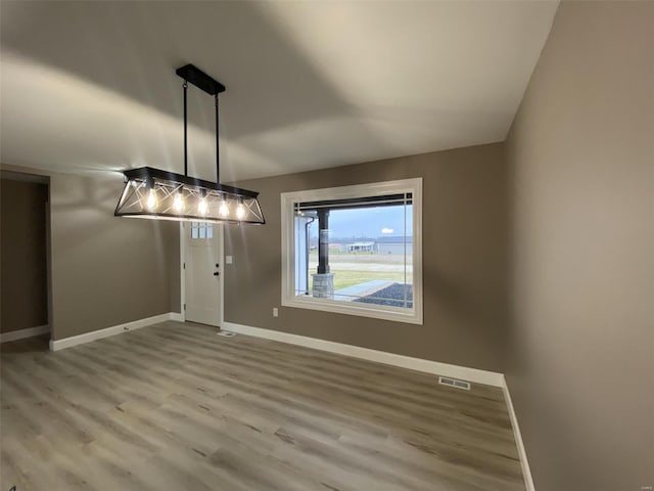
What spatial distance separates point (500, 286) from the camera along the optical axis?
111 inches

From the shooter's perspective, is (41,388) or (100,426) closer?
(100,426)

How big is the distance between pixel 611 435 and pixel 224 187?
228cm

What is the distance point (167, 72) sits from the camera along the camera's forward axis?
164 centimetres

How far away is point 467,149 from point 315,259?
2351mm

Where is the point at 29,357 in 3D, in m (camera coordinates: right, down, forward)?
(-3.86, 1.45, 3.65)

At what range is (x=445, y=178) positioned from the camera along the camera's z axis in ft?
10.1

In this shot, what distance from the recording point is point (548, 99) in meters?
1.33

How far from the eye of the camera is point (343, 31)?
4.32 feet

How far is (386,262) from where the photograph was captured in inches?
140

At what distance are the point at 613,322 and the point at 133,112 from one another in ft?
9.42

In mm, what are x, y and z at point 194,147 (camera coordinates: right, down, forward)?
(-1377, -1015, 2932)

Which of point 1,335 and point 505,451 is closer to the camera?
point 505,451

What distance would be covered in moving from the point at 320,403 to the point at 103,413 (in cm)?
188

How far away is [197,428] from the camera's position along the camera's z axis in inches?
88.8

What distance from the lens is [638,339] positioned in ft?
2.14

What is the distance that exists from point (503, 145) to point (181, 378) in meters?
4.13

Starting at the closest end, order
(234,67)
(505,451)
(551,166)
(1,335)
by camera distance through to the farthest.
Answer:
(551,166), (234,67), (505,451), (1,335)

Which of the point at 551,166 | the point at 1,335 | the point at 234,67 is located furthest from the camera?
the point at 1,335

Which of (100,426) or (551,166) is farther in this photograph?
(100,426)

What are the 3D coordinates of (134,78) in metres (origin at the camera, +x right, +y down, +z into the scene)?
(-1.16, -1.00, 1.69)

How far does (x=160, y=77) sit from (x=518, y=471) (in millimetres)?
3329

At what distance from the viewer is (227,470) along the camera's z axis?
185cm
